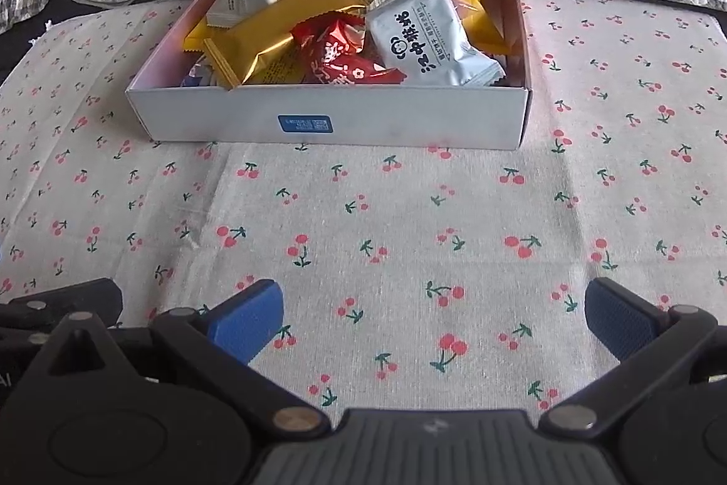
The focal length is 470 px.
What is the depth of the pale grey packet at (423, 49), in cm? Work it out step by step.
Real size ~ 4.7 cm
Edges: (392, 69), (462, 26)
Size in pixels = sqrt((462 - 392)**2 + (69 - 26)**2) = 82 px
Depth = focal length * real size / size in pixels = 470 * 4.7 / 82 = 26.9 cm
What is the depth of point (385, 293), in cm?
21.6
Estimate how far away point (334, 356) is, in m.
0.196
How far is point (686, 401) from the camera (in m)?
0.054
